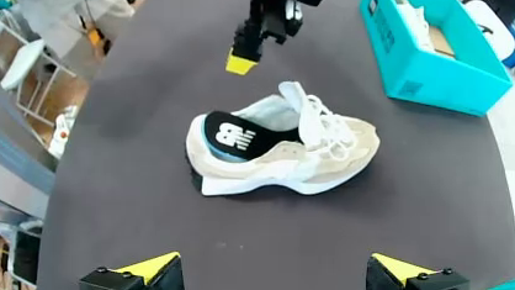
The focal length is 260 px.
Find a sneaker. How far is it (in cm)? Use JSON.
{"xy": [283, 149], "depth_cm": 30.0}
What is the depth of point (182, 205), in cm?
37.0
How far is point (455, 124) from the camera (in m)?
0.487
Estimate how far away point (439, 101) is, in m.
0.479
